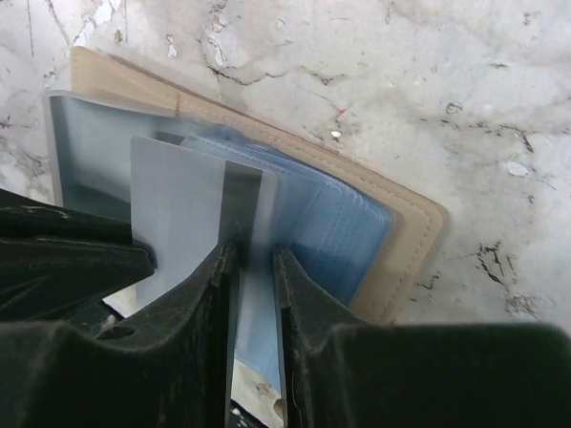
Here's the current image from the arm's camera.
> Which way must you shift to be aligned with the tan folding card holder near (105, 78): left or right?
left
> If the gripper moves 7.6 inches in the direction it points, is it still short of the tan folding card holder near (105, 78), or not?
no
